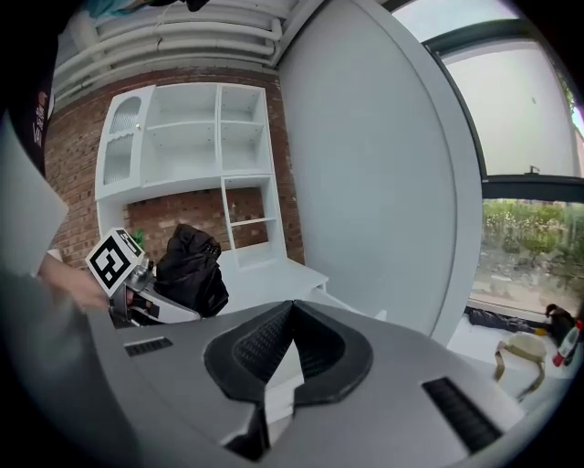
Say the depth of point (187, 160). Answer in inches. Just the number.
Answer: 28.1
What is the depth value of point (198, 125)? Answer in inches. Just the number.
Answer: 21.8
Of the two, point (211, 217) and point (370, 293), which is closest to the camera?
Answer: point (370, 293)
